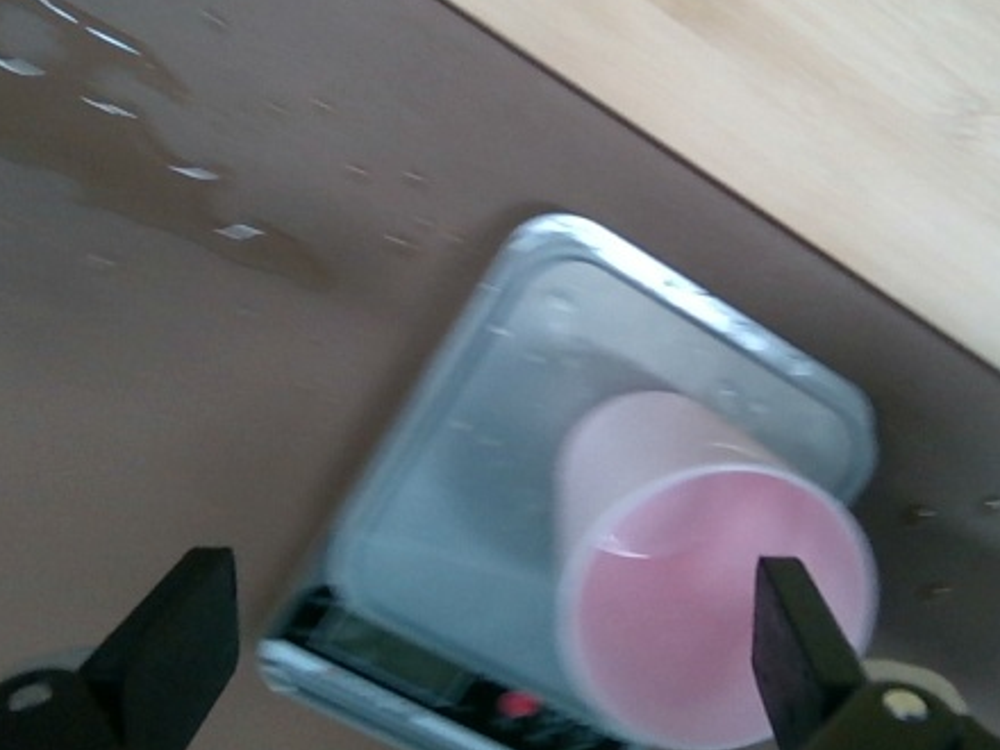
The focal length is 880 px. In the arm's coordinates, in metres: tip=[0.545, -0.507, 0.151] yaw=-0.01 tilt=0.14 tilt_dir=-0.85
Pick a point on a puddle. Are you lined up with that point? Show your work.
Puddle: at (37, 78)
Where the gripper would land: (483, 395)
Offset right in the image ~ -0.141 m
Offset up in the image ~ 0.103 m
Image right, in the arm's axes = (cos(yaw), sin(yaw)) = (cos(-0.01), sin(-0.01)) = (1.000, -0.010)
Image up, in the arm's axes = (-sin(yaw), cos(yaw)) = (0.010, 1.000)
Move = offset right * image right + offset up * image up = -0.141 * (1.000, -0.010) + 0.103 * (0.010, 1.000) = (-0.140, 0.104) m
Target = tip + move = (0.545, -0.507) + (-0.140, 0.104) = (0.405, -0.403) m
Length of the move = sqrt((-0.140)**2 + 0.104**2) = 0.174 m
Lined up (within 0.02 m)? 0.174 >= 0.02, so no
